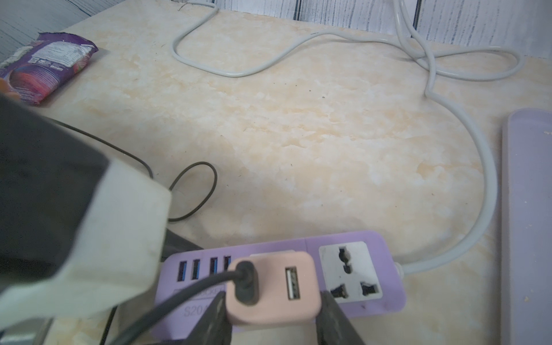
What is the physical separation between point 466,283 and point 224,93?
300mm

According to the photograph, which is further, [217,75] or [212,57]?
[212,57]

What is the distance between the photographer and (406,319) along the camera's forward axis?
13.0 centimetres

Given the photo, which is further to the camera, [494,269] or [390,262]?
[494,269]

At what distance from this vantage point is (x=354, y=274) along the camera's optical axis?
0.116m

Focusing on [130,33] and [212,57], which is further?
[130,33]

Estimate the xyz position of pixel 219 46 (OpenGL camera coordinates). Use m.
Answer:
(-0.093, 0.214, -0.331)

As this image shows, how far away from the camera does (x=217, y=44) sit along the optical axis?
0.336 m

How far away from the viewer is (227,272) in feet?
0.230

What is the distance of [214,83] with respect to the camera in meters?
0.277

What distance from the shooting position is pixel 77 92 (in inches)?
11.10

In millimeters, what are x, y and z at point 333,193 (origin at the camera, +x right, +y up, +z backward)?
(56, -11, -180)

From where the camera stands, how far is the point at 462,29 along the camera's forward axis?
0.295m

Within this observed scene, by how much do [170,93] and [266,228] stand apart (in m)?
0.230

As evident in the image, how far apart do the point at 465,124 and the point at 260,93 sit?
232 mm

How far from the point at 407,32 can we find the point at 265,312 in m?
0.426

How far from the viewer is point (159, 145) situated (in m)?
0.221
